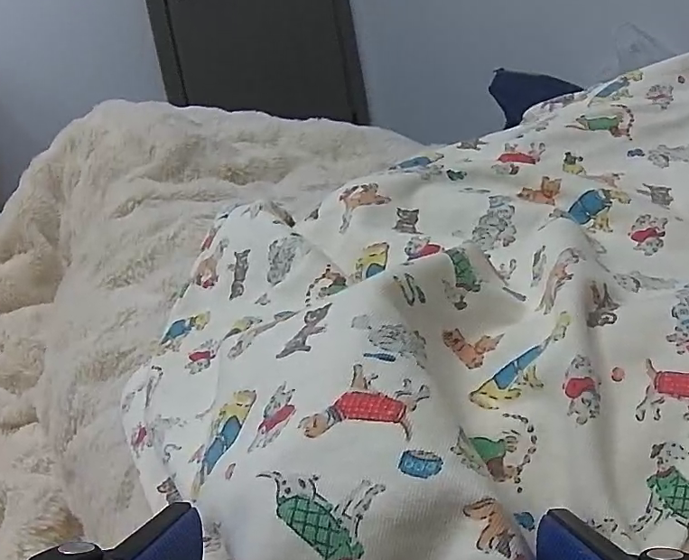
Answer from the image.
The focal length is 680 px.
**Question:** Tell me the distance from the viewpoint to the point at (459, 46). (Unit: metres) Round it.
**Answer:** 2.34

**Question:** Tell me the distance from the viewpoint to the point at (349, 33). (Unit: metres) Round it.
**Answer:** 2.67

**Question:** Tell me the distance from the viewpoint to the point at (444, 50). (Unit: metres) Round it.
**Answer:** 2.41

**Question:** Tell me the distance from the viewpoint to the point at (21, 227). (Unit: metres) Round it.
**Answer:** 0.75

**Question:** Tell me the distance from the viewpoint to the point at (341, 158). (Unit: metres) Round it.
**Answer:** 0.79

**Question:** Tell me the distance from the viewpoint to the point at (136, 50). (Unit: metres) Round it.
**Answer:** 2.10

